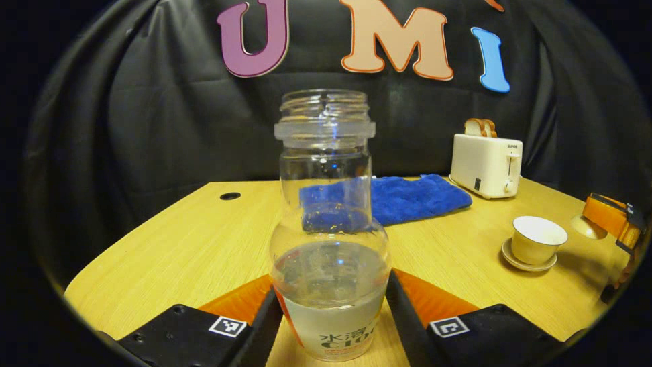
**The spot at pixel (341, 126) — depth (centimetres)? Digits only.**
8.0

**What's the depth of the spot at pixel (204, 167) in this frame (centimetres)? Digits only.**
55.6

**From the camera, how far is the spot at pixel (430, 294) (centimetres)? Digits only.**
9.4

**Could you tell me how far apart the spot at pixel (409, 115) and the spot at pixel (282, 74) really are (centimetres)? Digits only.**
35.9

